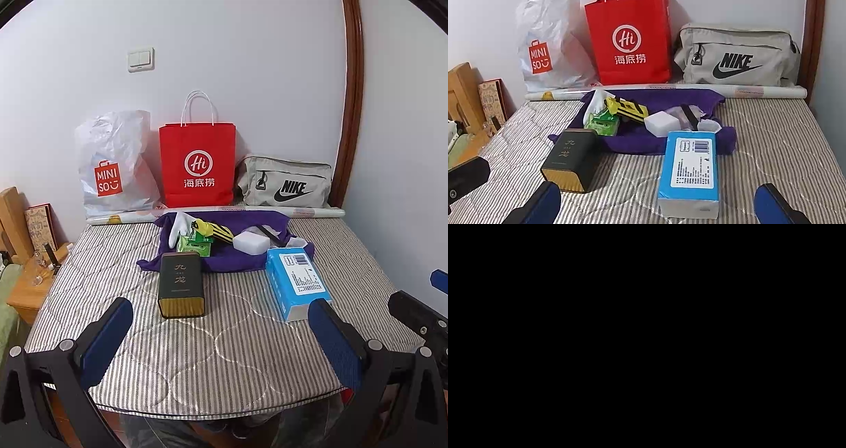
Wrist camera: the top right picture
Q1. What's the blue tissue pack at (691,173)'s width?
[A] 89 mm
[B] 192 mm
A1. A

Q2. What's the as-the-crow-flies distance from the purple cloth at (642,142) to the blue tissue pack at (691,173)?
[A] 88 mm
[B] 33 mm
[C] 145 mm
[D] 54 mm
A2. C

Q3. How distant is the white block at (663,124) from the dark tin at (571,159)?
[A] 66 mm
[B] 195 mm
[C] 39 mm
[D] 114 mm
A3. B

